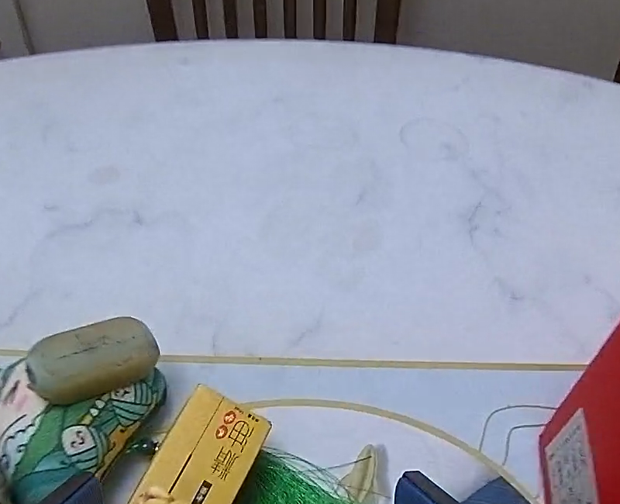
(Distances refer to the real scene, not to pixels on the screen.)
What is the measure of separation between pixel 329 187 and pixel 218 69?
0.158 meters

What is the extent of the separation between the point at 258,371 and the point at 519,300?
0.444 ft

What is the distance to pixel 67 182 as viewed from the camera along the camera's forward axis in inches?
13.20

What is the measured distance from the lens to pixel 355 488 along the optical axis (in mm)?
213

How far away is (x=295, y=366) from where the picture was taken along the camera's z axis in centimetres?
25.0

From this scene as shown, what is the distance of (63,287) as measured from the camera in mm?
279

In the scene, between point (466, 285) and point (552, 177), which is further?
point (552, 177)

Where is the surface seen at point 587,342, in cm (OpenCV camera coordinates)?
(13.9, 4.0, 26.3)

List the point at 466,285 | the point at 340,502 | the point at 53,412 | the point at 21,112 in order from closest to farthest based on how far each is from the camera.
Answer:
the point at 53,412, the point at 340,502, the point at 466,285, the point at 21,112

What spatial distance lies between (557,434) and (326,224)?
0.161 m

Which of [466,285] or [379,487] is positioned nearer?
[379,487]

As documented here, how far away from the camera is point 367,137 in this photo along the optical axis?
365 millimetres

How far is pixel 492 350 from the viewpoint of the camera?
25.9cm

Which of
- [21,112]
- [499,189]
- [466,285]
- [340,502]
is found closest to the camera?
[340,502]

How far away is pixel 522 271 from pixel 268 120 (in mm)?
187

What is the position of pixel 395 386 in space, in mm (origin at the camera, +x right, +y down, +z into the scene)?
(38, 57, 245)

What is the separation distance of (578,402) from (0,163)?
365mm

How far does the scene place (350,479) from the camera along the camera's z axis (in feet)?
0.706

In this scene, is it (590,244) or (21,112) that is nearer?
(590,244)

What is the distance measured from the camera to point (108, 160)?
0.349m

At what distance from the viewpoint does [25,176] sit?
341 millimetres

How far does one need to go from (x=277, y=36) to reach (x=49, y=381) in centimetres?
95.5

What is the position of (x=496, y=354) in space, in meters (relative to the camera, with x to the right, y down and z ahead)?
(0.087, 0.045, 0.257)
